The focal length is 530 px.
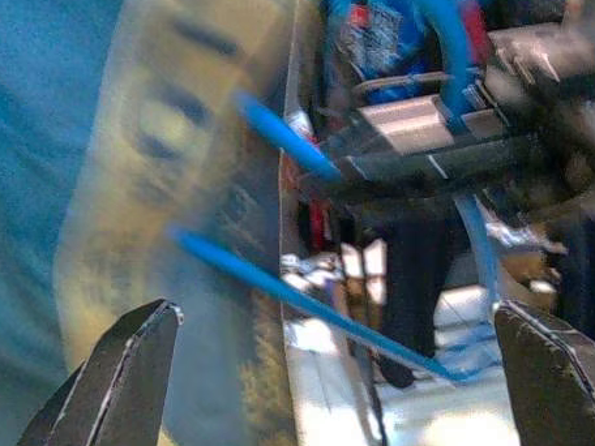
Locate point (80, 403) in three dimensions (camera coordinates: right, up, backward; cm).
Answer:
(-3.1, -2.6, -7.6)

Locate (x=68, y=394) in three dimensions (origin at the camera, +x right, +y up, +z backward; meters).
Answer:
(-0.034, -0.025, -0.077)

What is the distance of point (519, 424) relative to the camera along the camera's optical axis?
9.7 centimetres

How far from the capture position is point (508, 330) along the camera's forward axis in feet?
0.33

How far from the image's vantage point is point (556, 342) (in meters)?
0.09

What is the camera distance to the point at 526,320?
9.7 cm

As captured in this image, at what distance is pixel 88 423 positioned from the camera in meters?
0.07

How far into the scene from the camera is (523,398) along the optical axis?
0.10m

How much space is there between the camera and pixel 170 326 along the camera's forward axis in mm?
103

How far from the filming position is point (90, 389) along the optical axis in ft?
0.26

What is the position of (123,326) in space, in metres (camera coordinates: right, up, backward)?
(-0.030, -0.018, -0.092)

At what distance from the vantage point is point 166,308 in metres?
0.11
